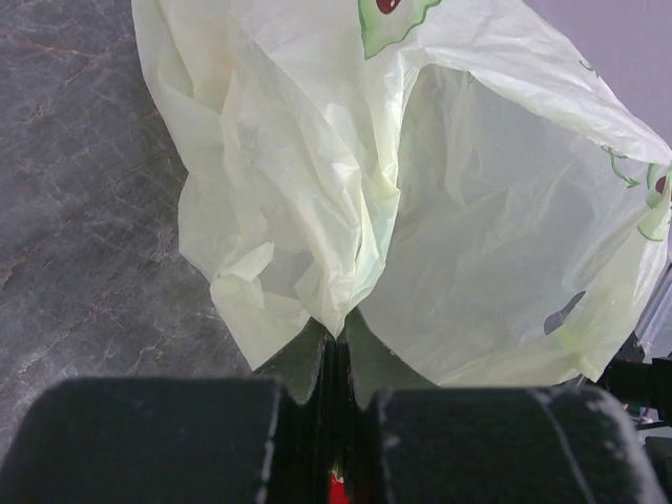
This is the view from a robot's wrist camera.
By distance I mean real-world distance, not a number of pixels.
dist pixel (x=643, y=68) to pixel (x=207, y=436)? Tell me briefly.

Best guess: 31.6 inches.

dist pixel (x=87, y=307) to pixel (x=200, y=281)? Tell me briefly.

Best guess: 3.5 inches.

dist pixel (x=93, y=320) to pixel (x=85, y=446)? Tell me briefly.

Best guess: 13.5 inches.

